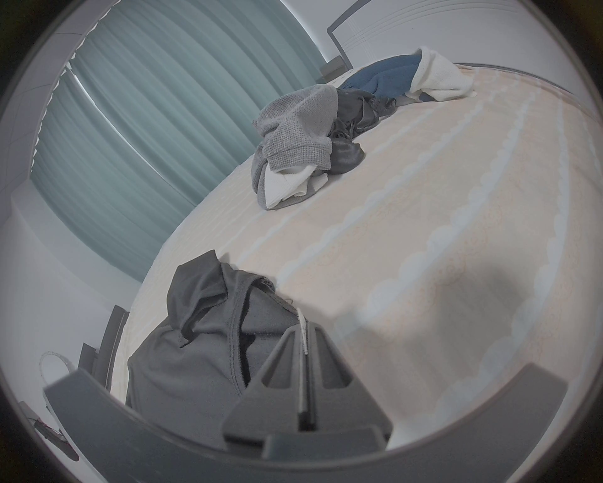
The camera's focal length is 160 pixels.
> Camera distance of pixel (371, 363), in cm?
The depth is 7.8 cm.
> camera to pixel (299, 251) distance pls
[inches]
6.6 in.
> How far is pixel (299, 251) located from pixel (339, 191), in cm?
I get 8.9 cm.
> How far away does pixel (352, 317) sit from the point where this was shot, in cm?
10.1 cm, roughly.
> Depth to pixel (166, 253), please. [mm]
Somewhere near 737 mm.
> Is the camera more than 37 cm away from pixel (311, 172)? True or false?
false
